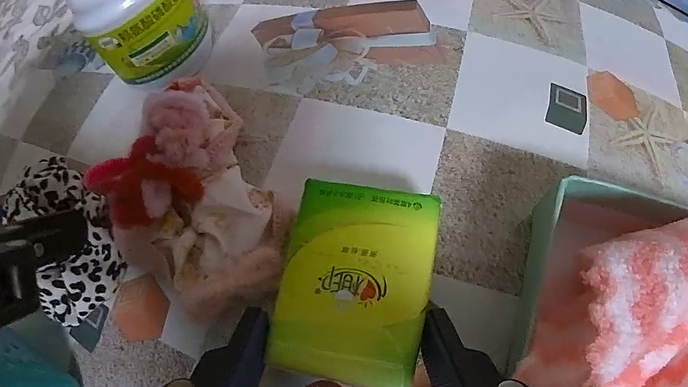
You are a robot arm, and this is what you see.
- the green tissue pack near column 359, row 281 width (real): 4 cm.
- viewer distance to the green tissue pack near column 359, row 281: 11 cm.
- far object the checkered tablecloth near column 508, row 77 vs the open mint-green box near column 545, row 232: The checkered tablecloth.
